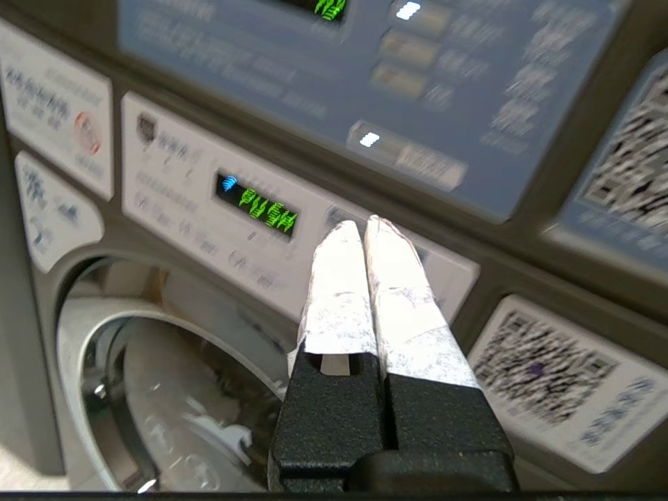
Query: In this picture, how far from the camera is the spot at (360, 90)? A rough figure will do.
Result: The camera is 24 cm from the spot at (360, 90).
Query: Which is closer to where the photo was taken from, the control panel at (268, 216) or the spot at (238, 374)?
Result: Going with the control panel at (268, 216).
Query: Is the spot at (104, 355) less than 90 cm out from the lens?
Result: Yes.
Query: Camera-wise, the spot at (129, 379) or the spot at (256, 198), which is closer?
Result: The closer one is the spot at (256, 198).
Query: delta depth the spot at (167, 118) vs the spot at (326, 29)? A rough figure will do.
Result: 9 cm behind.
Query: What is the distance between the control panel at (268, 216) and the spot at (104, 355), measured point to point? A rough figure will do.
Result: My estimate is 40 cm.
